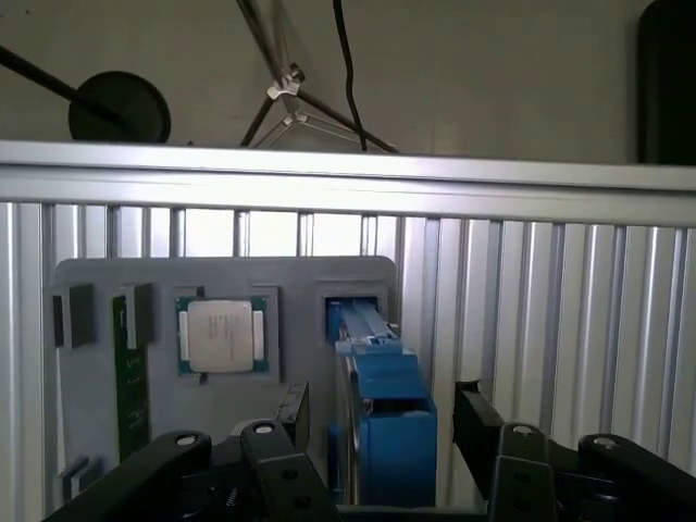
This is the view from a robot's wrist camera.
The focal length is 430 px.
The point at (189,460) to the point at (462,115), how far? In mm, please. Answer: approximately 1108 mm
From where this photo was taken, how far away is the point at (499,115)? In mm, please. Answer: approximately 1074 mm
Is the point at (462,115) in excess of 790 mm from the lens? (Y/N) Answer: Y
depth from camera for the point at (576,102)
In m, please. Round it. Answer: approximately 1.08 m
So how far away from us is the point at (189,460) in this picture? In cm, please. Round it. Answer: approximately 10 cm
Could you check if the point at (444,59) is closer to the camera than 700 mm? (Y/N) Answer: N
